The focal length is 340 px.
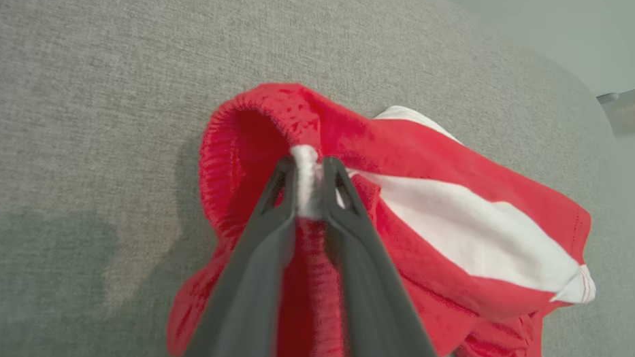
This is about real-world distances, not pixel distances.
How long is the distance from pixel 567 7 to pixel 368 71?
707mm

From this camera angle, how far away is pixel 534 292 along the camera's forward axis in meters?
0.133

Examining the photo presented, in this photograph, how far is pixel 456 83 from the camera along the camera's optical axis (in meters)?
0.253

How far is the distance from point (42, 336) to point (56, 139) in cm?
6.3

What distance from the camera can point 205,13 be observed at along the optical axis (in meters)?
0.146

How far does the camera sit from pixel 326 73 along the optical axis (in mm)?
179

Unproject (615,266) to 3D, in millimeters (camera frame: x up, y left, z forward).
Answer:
(-90, -305, 357)

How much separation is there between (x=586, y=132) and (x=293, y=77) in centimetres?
40.5

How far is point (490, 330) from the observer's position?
18.1 cm

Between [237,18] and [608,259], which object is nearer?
[237,18]

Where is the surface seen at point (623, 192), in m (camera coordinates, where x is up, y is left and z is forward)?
(-0.017, -0.382, 0.429)

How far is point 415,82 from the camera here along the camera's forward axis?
0.223 m

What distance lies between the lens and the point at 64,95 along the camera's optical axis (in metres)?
0.110

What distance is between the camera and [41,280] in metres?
0.099

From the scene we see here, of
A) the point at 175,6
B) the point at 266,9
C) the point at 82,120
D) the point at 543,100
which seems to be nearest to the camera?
the point at 82,120

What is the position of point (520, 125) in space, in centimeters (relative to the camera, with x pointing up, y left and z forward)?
(4.7, -17.8, 29.6)

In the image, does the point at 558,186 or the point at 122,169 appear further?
the point at 558,186

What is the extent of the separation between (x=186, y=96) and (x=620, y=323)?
17.21 inches

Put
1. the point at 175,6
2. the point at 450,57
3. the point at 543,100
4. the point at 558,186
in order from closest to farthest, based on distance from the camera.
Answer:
the point at 175,6 < the point at 450,57 < the point at 558,186 < the point at 543,100

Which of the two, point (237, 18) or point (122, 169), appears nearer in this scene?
point (122, 169)

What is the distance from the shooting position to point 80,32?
0.115m

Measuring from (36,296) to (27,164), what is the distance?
42 mm

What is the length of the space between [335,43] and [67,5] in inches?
5.20
